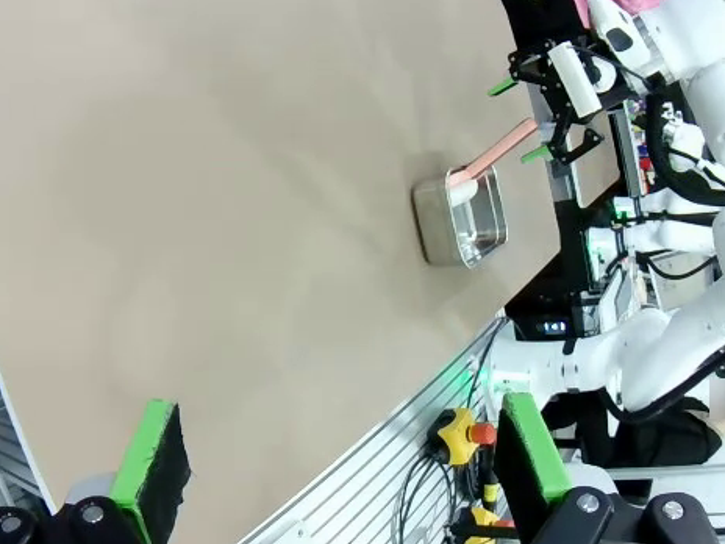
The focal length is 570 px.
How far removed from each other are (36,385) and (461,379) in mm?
900

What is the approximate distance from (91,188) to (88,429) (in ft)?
0.526

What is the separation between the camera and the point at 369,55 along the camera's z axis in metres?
0.663

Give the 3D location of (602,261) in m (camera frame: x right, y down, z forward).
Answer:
(0.973, -0.036, 2.166)

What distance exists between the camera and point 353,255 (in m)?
0.591

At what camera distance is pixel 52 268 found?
1.056ft

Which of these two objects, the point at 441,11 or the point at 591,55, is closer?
the point at 591,55

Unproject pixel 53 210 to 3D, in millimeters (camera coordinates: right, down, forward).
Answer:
(-197, -39, 325)

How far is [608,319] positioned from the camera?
7.226ft

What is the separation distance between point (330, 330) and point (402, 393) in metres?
0.143

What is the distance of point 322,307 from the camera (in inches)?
21.21

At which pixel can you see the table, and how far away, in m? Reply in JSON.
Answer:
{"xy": [180, 152], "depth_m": 0.417}

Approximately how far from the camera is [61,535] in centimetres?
9.2

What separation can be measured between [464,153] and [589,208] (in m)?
1.573

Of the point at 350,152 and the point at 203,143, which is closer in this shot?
the point at 203,143

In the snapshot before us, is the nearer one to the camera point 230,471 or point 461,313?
point 230,471

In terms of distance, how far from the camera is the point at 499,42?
43.17 inches

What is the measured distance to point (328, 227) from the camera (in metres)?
0.559
